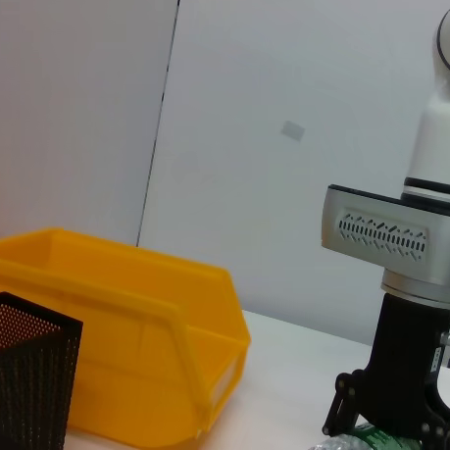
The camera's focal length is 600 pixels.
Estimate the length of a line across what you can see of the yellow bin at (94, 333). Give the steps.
True size ≈ 17.4 cm
Opposite edges: (69, 429), (115, 242)
Size in pixels = √((115 - 69)² + (429 - 242)²) = 193 px
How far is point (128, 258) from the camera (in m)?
0.562
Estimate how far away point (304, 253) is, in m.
0.855
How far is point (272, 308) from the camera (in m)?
0.876
